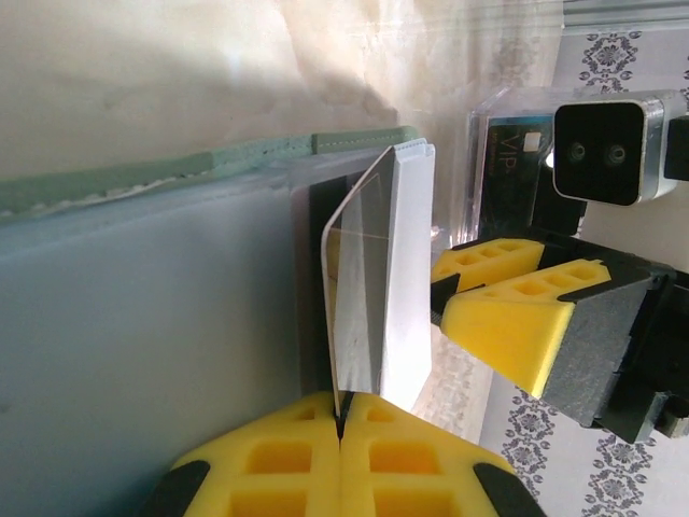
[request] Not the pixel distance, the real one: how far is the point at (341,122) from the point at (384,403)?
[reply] 2.9 inches
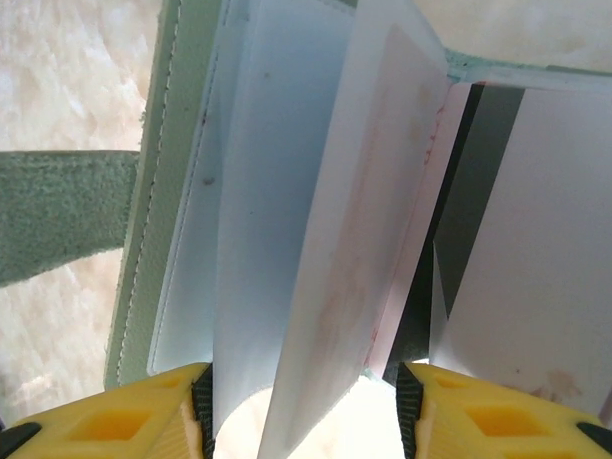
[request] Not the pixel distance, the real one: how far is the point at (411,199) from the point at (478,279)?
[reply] 1.1 inches
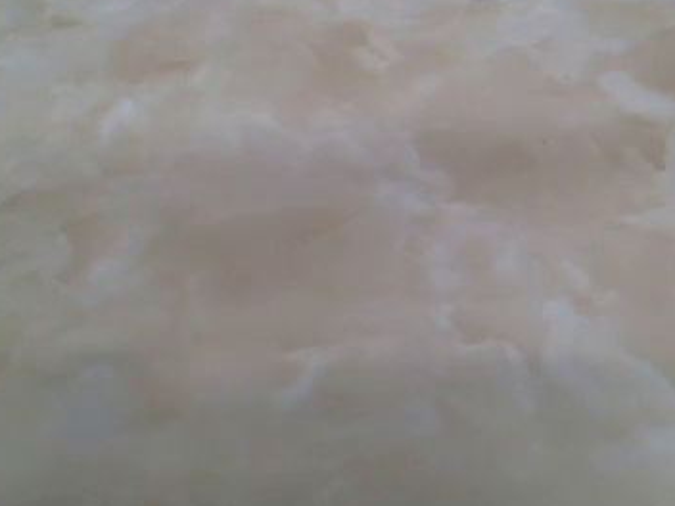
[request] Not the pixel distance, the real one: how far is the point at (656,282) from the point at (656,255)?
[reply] 0.3 inches
